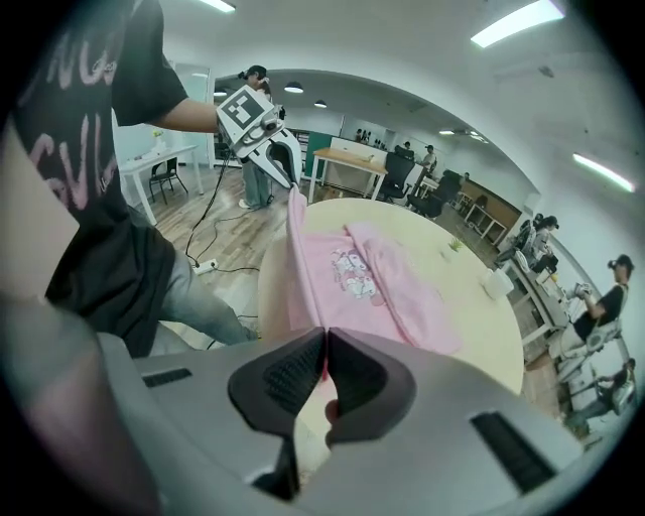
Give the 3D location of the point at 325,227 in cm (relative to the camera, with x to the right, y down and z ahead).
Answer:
(-1.0, -8.8, 49.0)

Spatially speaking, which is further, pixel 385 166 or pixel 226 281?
pixel 385 166

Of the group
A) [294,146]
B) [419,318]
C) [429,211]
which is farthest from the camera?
[429,211]

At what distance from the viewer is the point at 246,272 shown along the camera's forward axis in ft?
4.005

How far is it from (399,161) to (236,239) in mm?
2757

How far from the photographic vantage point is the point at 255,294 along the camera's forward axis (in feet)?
3.634

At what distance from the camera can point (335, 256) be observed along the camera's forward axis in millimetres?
392

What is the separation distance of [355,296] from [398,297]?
0.365 ft

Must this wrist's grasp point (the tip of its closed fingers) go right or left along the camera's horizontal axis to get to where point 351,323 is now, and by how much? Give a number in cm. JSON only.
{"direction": "right", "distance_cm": 5.0}

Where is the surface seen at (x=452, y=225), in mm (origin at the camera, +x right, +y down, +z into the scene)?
(3247, -757, 3308)

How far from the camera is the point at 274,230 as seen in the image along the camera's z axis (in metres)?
1.667

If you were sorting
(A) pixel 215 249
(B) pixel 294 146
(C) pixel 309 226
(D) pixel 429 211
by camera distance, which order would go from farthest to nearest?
(D) pixel 429 211, (A) pixel 215 249, (C) pixel 309 226, (B) pixel 294 146

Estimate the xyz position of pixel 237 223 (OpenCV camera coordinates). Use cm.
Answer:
(-107.6, -36.6, 162.5)

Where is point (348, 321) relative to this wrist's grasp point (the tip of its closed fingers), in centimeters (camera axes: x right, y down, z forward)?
(4.4, 7.4, 16.3)

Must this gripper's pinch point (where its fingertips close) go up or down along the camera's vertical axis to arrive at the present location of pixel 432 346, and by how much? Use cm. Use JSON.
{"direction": "down", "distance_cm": 14.4}

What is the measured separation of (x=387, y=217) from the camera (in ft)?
2.177

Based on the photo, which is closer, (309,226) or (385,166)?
(309,226)

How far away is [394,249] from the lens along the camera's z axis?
0.448 metres

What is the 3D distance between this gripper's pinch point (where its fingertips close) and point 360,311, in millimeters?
207

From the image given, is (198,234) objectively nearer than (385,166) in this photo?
Yes

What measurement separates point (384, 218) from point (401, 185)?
234.4cm

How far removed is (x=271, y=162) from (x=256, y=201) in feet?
5.985

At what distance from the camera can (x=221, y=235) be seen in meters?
1.449

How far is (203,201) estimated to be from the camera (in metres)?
1.830

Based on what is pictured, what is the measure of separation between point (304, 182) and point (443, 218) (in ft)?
12.243

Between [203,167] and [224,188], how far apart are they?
1.781 meters

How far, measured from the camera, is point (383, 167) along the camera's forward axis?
2011 millimetres
